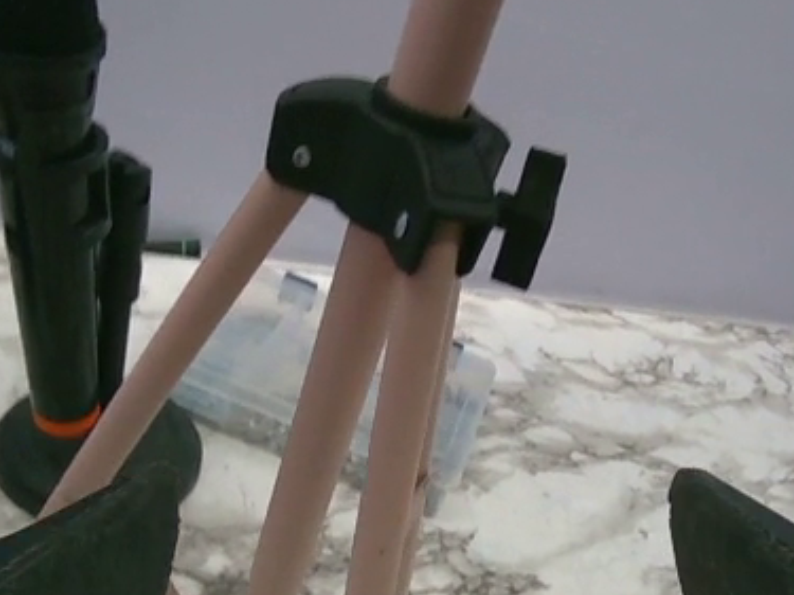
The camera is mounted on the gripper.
Keeping the black clamp collar at (403, 172) visible while masking the black microphone at (32, 98), from which side of the image should a card slide in: left or right?
Answer:
left
Sweeping the black clamp collar at (403, 172) away from the black microphone at (32, 98) means moving it which way in the image, right or left?
Answer:
right
Would the black clamp collar at (403, 172) need a longer hook than the black microphone at (32, 98) to pull it in to the camera?
Answer:
no
If a function returns true when its first argument is nearer the camera, does `check(the black microphone at (32, 98), the black clamp collar at (403, 172))` return true?
Answer:
no
